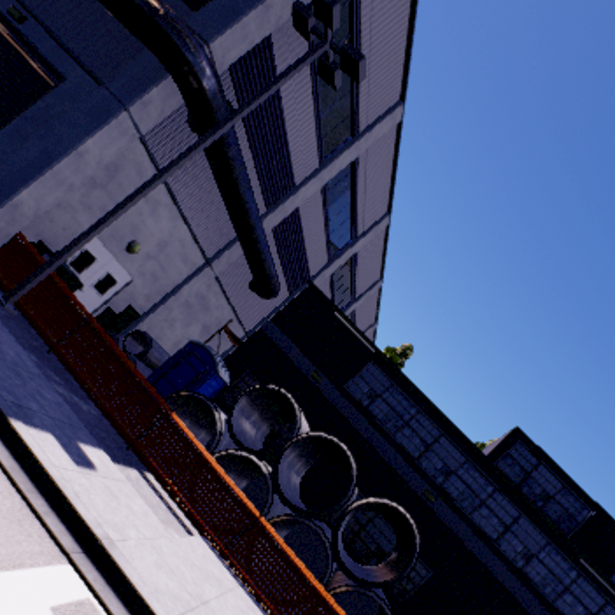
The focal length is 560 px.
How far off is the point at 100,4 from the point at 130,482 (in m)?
11.4

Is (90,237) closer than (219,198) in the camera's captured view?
Yes

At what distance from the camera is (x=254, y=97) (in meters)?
14.4

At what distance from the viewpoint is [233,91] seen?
54.8 feet

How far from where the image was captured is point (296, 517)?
41.2 ft

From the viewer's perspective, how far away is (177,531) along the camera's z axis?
33.0ft

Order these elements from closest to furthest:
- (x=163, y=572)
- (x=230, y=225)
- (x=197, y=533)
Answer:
(x=163, y=572)
(x=197, y=533)
(x=230, y=225)

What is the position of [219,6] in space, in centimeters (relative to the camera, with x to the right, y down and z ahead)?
(-214, -718, 1510)

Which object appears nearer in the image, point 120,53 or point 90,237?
point 90,237

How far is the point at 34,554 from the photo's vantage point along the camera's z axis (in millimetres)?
5416

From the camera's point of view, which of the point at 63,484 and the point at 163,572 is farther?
the point at 163,572

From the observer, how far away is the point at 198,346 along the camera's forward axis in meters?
18.0

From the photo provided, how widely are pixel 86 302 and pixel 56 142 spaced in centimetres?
589

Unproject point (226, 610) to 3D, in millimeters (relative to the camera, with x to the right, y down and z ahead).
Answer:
(-1278, 4806, 8234)

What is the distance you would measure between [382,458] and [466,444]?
10.1 feet

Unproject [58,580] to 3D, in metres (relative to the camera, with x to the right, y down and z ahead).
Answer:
(-2.56, 2.81, 5.39)

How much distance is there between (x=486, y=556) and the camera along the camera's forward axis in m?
18.2

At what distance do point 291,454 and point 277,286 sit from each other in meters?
11.0

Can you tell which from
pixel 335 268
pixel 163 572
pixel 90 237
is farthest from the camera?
pixel 335 268

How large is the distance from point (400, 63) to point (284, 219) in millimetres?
6950

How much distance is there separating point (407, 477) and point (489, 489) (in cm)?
296

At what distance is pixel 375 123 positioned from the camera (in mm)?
23297

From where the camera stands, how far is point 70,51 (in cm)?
1487
